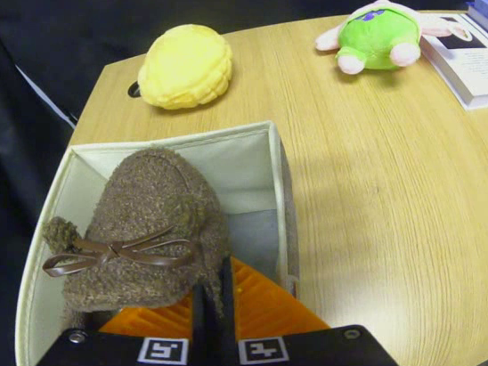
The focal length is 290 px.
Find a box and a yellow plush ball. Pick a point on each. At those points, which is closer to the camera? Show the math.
Box: at (236, 155), depth ≈ 22.0 cm
Yellow plush ball: at (184, 73), depth ≈ 41.2 cm
Compare the depths: 22.0 < 41.2
Answer: box
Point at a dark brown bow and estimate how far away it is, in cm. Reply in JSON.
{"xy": [133, 248], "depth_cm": 12.3}
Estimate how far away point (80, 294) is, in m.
0.101
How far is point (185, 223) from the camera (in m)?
0.138
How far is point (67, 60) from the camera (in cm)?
77.6
